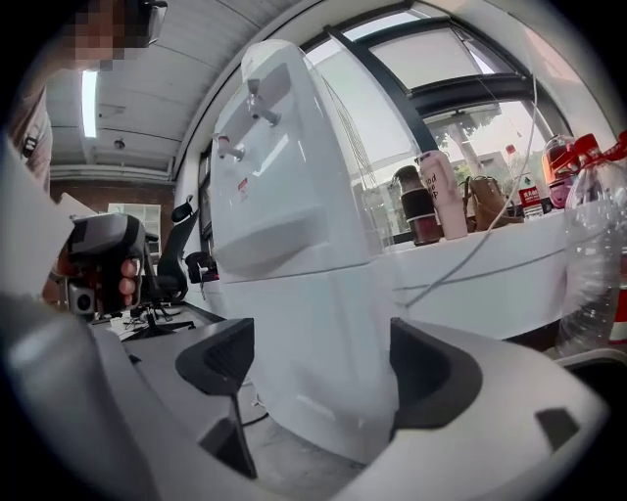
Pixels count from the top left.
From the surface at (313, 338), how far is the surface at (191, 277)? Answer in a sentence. The estimated distance from the surface at (191, 277) to the surface at (313, 338) is 193.5 cm.
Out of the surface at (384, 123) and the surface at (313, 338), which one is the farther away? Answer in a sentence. Of the surface at (384, 123) and the surface at (313, 338), the one with the larger depth is the surface at (384, 123).
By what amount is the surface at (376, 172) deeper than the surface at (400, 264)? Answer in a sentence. Along the optical axis, the surface at (376, 172) is offset behind the surface at (400, 264) by 32.6 cm.
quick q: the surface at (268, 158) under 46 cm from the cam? Yes.
